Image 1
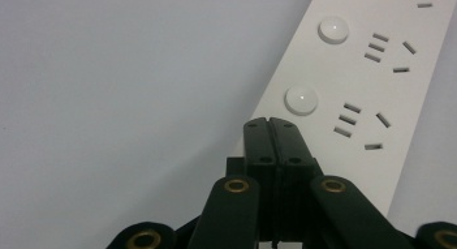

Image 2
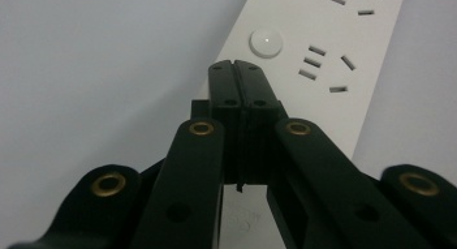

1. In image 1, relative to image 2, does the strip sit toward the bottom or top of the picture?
bottom
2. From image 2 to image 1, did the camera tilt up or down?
up
